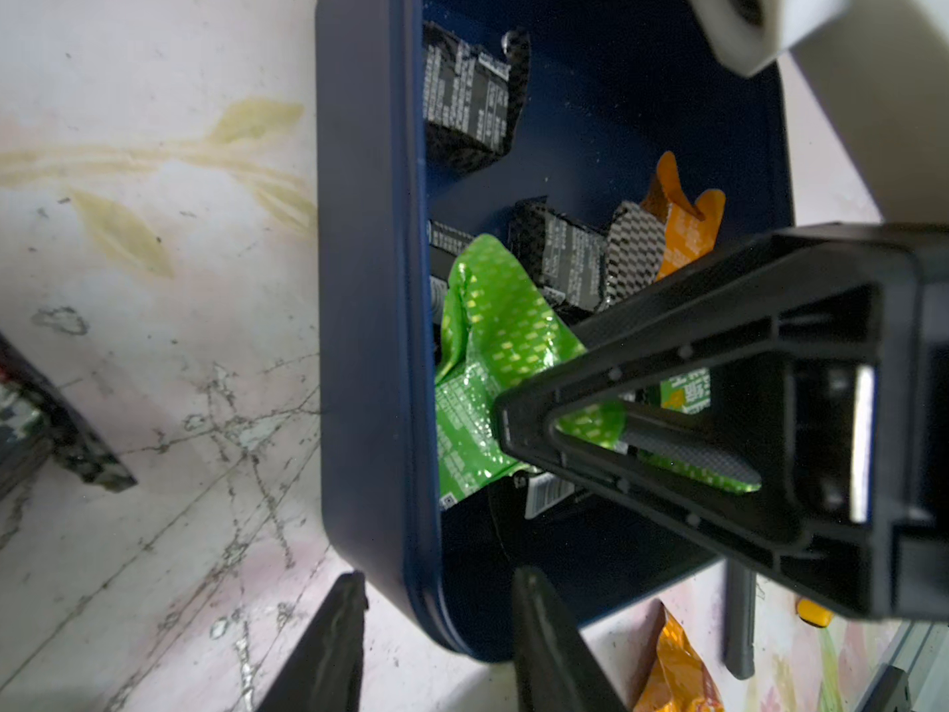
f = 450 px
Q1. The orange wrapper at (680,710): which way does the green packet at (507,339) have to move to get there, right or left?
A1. right

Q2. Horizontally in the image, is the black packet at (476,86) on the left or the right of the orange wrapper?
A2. left

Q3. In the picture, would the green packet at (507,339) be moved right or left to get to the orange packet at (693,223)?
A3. right

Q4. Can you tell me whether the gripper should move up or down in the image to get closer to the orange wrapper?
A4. down

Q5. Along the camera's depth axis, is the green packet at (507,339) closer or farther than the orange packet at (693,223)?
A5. closer

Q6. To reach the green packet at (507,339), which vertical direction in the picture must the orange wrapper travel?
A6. up

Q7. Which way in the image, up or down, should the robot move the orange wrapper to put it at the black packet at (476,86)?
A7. up

